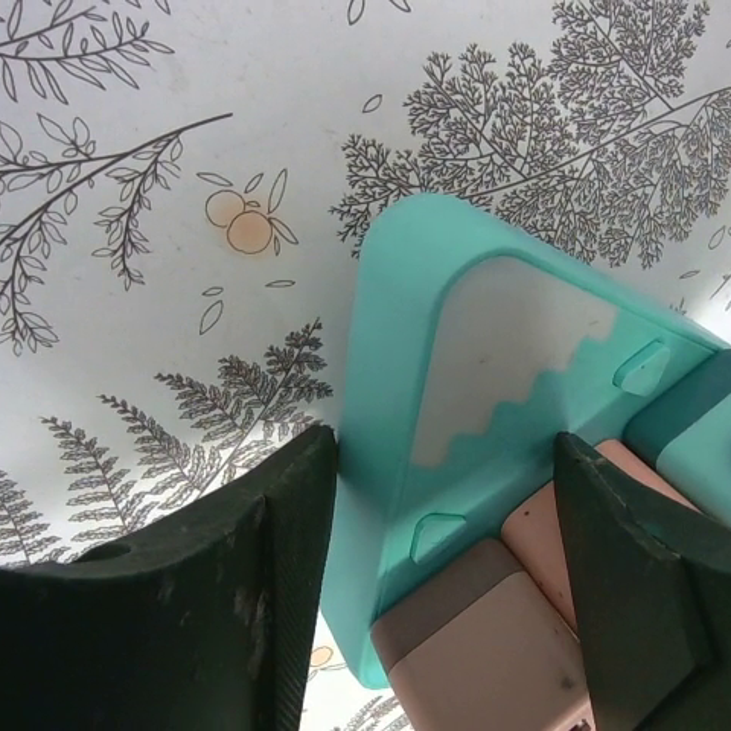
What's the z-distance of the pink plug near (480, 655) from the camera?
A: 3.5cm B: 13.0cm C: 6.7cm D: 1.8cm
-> B
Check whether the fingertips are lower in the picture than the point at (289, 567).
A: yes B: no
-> B
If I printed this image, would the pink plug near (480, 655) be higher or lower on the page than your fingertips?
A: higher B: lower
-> B
